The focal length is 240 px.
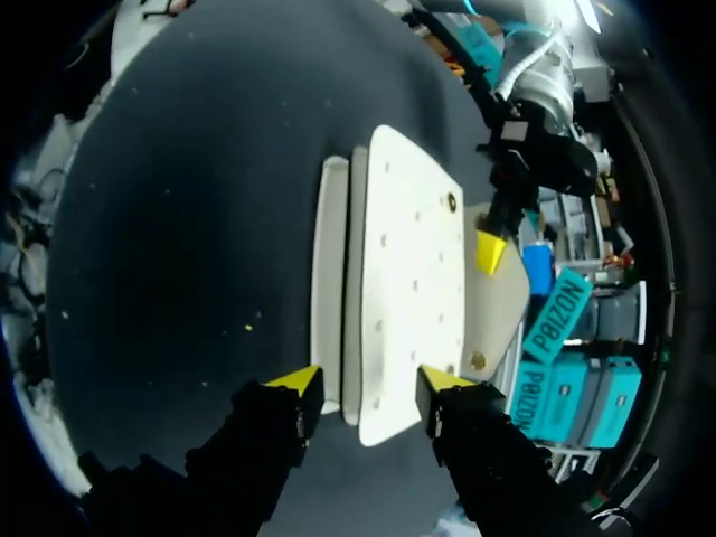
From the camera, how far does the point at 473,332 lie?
0.221 meters

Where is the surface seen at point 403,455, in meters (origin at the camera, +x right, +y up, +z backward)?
(0.041, -0.219, -0.232)

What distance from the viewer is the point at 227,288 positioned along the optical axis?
0.400ft

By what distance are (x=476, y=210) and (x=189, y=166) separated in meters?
0.250

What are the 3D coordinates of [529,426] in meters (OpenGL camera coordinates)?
(0.673, -0.625, -0.684)

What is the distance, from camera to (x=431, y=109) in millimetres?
305

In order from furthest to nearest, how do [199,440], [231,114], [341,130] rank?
[341,130], [231,114], [199,440]

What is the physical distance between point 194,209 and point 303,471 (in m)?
0.209

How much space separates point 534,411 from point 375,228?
1.044 metres

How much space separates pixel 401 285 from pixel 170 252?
139mm

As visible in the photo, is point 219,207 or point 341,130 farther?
point 341,130

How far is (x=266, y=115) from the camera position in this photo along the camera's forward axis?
134 millimetres

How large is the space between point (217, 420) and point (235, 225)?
123 millimetres

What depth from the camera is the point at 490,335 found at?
0.207m

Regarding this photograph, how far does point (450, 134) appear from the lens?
343 mm

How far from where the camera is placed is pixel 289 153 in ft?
0.490

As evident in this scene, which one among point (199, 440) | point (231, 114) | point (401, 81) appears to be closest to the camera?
point (199, 440)

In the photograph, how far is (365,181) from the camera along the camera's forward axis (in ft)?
0.416

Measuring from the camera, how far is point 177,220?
99 millimetres

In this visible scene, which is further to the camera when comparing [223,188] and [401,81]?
[401,81]

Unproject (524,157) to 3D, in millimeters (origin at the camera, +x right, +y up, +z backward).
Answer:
(143, 112, -165)

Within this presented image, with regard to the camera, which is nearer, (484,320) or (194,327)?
(194,327)

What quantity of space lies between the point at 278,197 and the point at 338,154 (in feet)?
0.230
